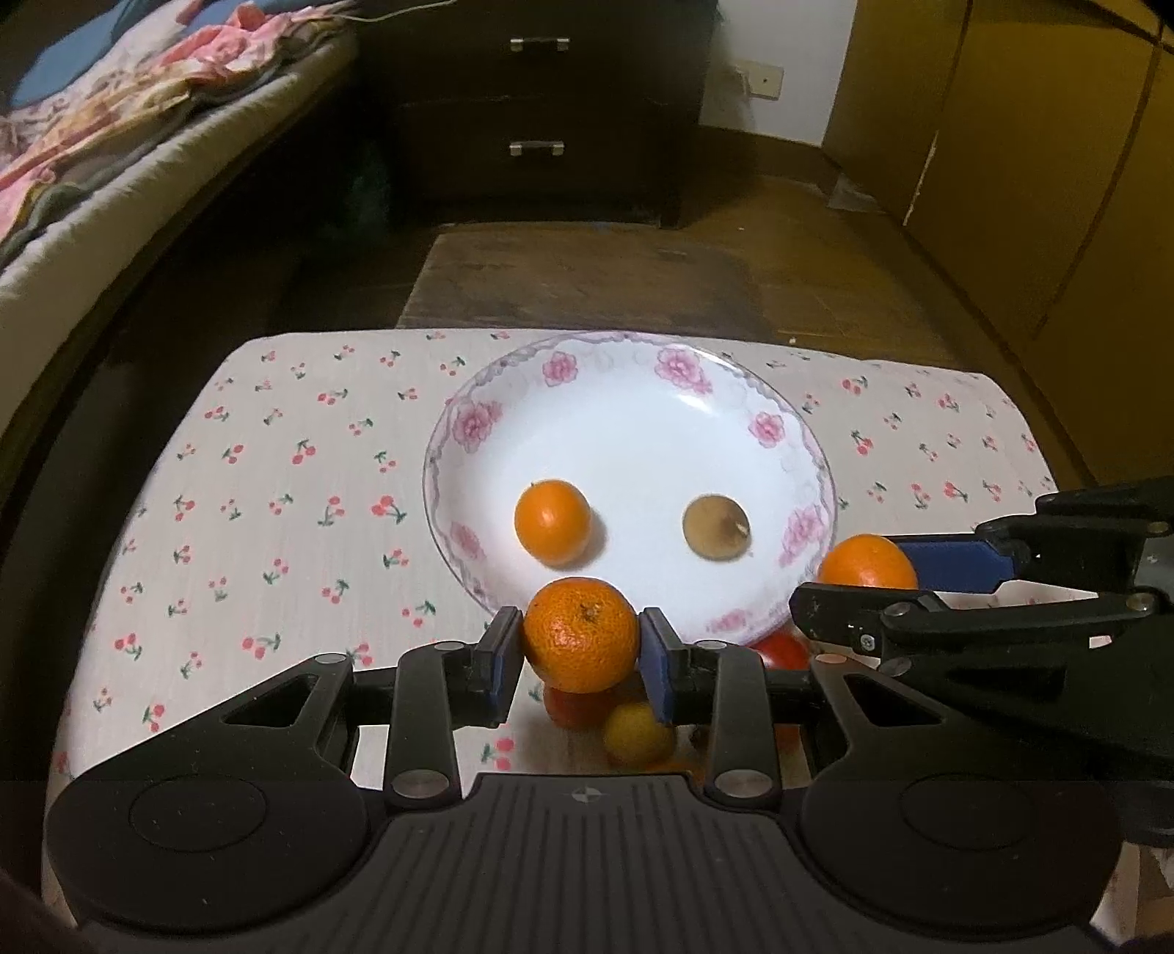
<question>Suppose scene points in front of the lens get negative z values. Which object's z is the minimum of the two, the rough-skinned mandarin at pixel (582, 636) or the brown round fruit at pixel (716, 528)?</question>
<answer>The brown round fruit.</answer>
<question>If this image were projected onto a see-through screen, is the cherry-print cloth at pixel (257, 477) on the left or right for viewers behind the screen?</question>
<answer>Right.</answer>
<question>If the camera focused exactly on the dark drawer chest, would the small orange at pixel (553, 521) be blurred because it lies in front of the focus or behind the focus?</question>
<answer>In front of the focus.</answer>
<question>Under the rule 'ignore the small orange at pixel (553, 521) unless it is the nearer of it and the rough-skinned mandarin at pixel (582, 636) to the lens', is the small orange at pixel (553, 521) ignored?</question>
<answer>Yes.</answer>
